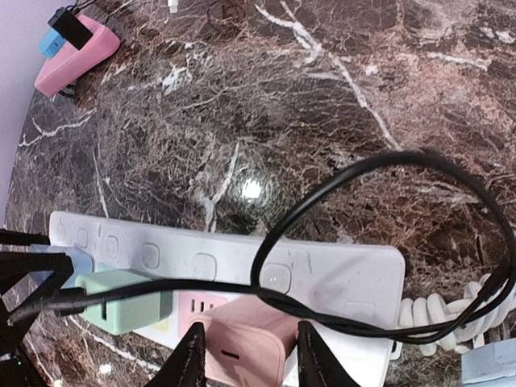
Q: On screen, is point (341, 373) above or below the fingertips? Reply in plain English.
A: Point (341, 373) appears below the fingertips in the camera image.
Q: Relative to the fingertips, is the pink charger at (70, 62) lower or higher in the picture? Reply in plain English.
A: The pink charger at (70, 62) is higher in the picture.
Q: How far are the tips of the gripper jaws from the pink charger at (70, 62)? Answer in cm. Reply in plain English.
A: 33.4 centimetres from the fingertips.
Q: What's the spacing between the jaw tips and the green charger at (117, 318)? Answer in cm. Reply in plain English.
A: 7.1 centimetres, roughly.
